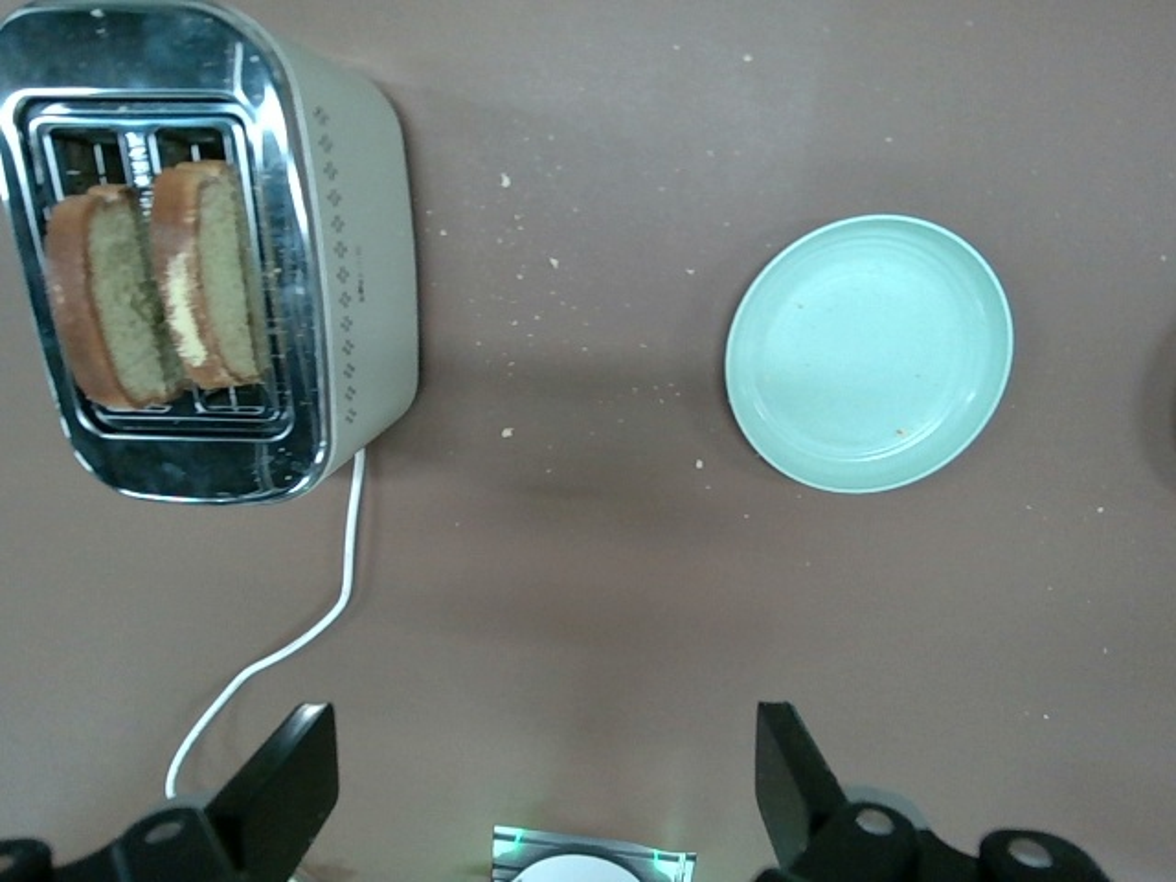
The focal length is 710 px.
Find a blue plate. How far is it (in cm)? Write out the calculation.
Pixel: (871, 339)
Edges: (726, 353), (1011, 353)
Span in pixels = 1011 − 726 = 285 px
Real span ≈ 19.7 cm
Distance = focal length × real span ÷ span in pixels = 710 × 19.7 ÷ 285 = 49.1 cm
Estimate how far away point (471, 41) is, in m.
0.475
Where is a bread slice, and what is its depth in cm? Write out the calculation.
Pixel: (103, 298)
Edges: (78, 195), (135, 408)
Span in pixels = √((135 − 78)² + (408 − 195)²) = 220 px
Real span ≈ 9.8 cm
Distance = focal length × real span ÷ span in pixels = 710 × 9.8 ÷ 220 = 31.6 cm
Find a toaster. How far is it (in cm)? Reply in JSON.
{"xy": [120, 90], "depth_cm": 32.6}
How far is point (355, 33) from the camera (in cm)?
47.7
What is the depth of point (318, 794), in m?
0.141
